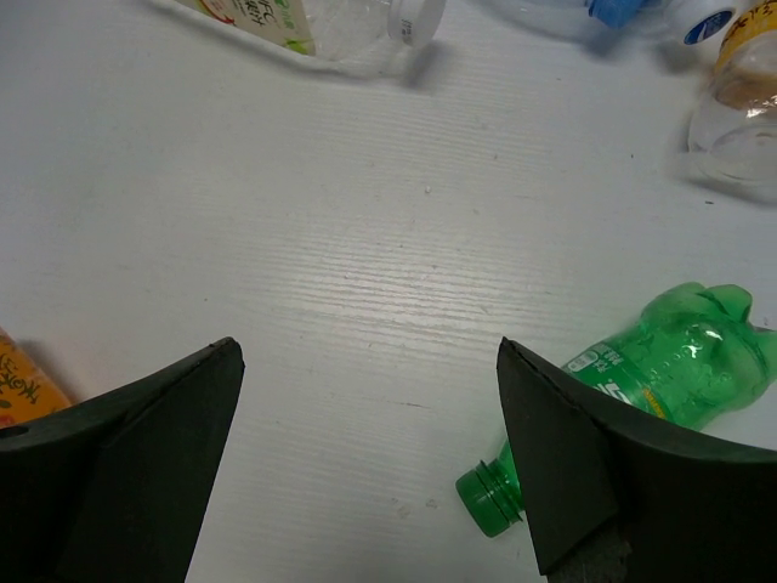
Please indicate whether the robot's gripper is to the left or right of the orange bottle at <30, 397> in the image. Answer: right
State whether the fingertips appear to the right or left of the green bottle at <692, 363> in the image. Answer: left
If the orange bottle at <30, 397> stays put, which way does the blue label at <710, 24> go to reach it, right or left? Answer: left
Which way in the image, up or down, should the robot move the blue label at <710, 24> to put it at the green bottle at <692, 363>? Answer: down
Assuming the orange bottle at <30, 397> stays put, should the blue label at <710, 24> be carried down or up in the picture to reach it? Answer: down
